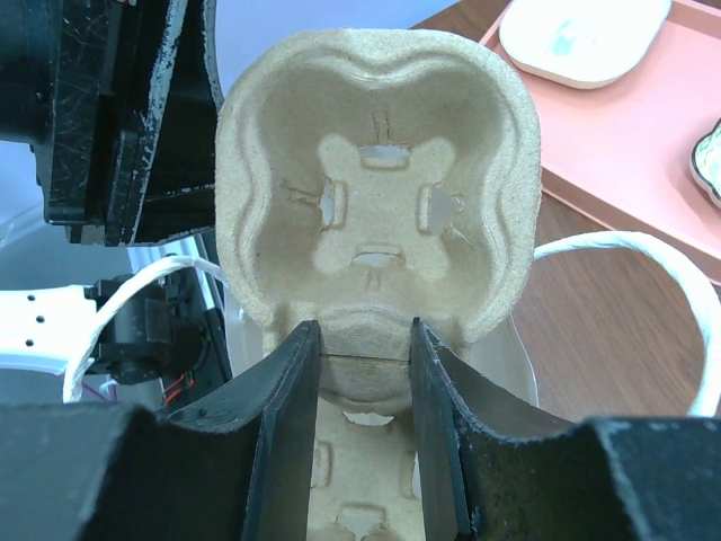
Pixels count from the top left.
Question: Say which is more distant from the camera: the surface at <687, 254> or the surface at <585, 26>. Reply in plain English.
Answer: I think the surface at <585, 26>.

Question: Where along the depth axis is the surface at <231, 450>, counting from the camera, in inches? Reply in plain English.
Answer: 2.1 inches, roughly.

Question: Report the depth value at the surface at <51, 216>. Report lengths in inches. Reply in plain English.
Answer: Looks like 5.6 inches.

